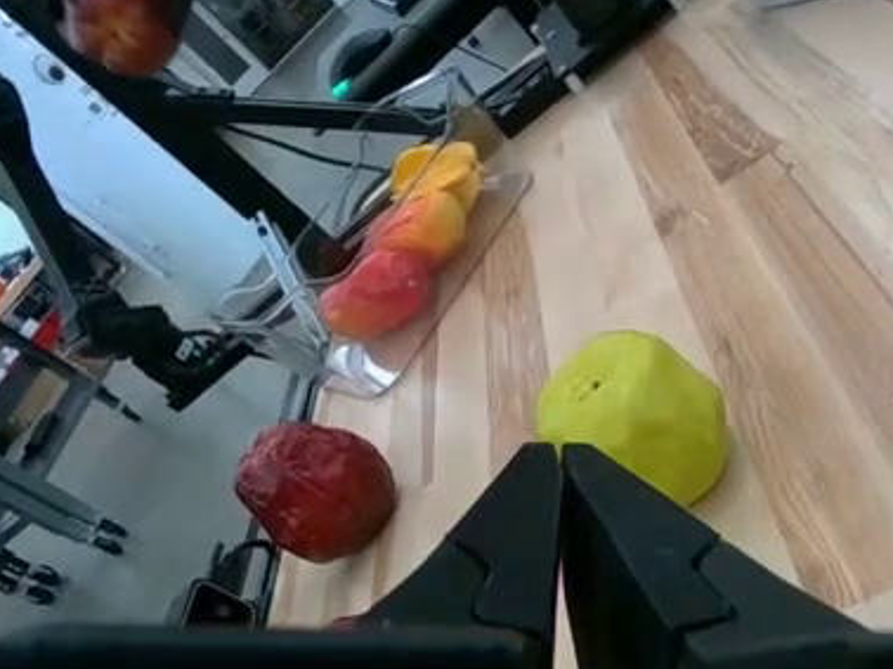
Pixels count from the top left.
Question: How wide does the hand have to open to take the red round fruit at x=313, y=471?
Answer: approx. 8.7 cm

Question: How far from the camera would you say the red round fruit at x=313, y=471 is?
Answer: approx. 42.3 cm

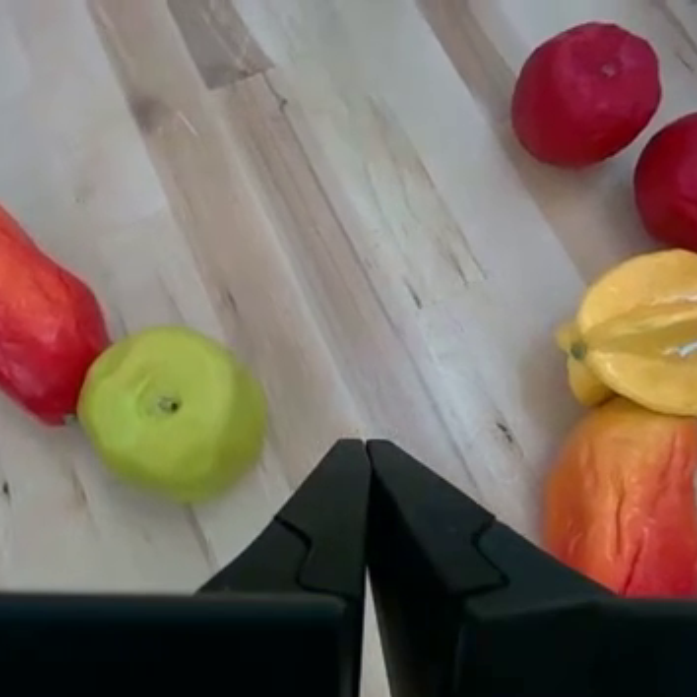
Question: How wide does the hand have to open to take the green apple at x=170, y=412?
Answer: approx. 7.1 cm

Question: How far from the camera would you say the green apple at x=170, y=412 is?
Answer: approx. 23.9 cm

